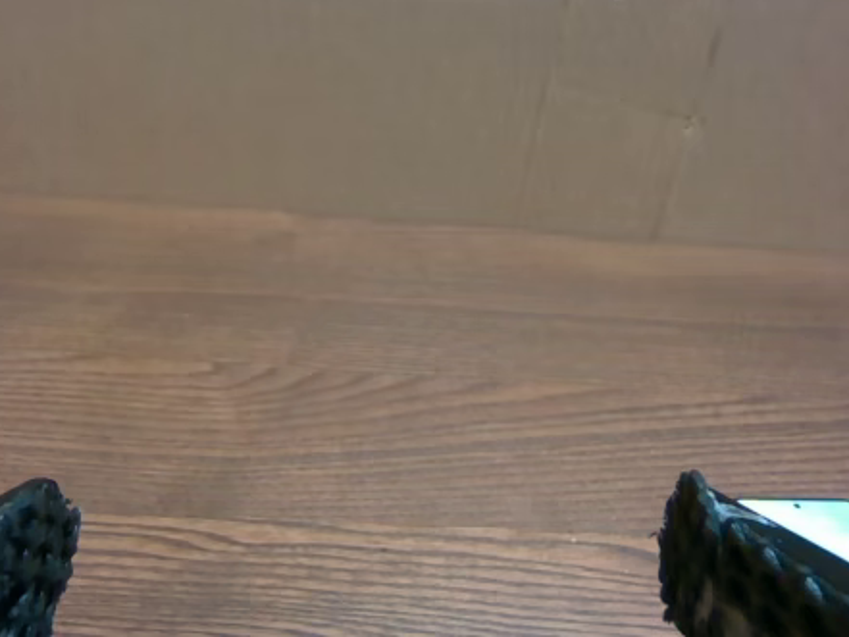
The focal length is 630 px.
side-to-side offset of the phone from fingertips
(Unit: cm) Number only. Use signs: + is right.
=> 23.5
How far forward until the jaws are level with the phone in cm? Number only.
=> 15.9
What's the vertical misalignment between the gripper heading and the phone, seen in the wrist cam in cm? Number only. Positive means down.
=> 17.1
